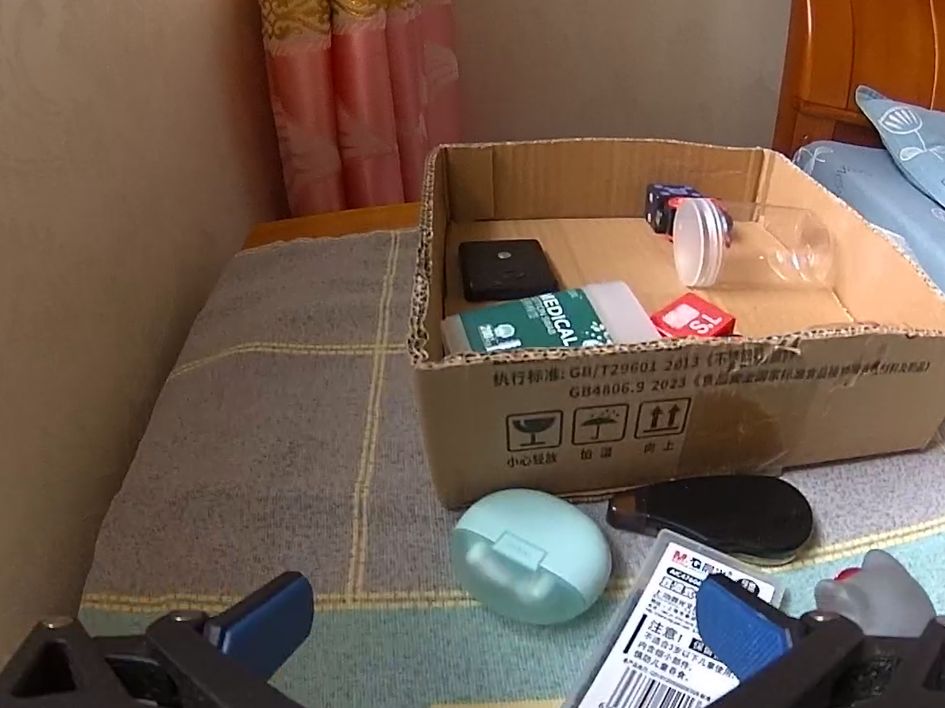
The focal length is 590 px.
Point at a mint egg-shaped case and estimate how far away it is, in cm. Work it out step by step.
Pixel: (530, 567)
Edge pixels: (457, 522), (603, 592)
Span in the image = √((603 − 457)² + (592 − 522)²) = 162 px
Real span ≈ 5.9 cm
Depth = focal length × real span / span in the image = 590 × 5.9 / 162 = 21.5 cm
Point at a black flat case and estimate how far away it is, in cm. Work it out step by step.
Pixel: (507, 269)
Edge pixels: (459, 273), (552, 268)
Span in the image = √((552 − 459)² + (273 − 268)²) = 93 px
Real span ≈ 5.3 cm
Depth = focal length × real span / span in the image = 590 × 5.3 / 93 = 33.6 cm
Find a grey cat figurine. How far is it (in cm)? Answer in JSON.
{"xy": [872, 595], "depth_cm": 16.2}
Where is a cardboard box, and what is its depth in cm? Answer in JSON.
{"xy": [694, 404], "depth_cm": 21.2}
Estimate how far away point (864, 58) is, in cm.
86.4
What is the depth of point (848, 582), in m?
0.170
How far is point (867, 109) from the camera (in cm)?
90.8
